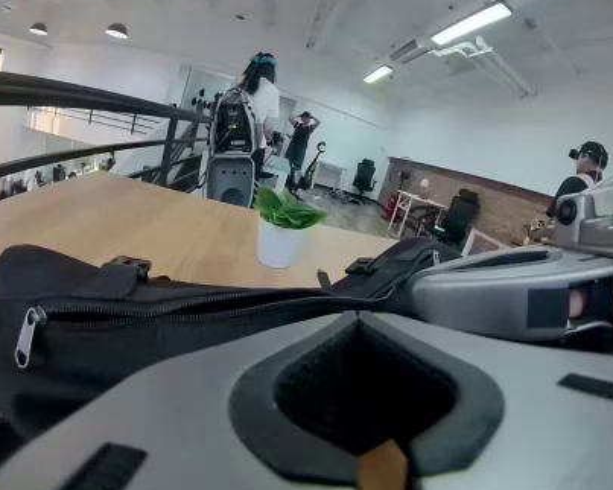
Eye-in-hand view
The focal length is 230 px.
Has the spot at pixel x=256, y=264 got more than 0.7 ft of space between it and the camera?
Yes
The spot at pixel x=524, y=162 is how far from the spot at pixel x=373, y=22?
10.6 ft
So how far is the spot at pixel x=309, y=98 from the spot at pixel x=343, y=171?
6.4 ft
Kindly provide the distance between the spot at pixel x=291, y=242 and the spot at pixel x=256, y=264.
0.3 ft
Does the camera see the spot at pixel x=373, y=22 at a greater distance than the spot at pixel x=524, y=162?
Yes
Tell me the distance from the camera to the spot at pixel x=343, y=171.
17.5 ft
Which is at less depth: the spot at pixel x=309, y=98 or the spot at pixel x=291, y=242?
The spot at pixel x=291, y=242
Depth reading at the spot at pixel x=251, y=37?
12.8 ft
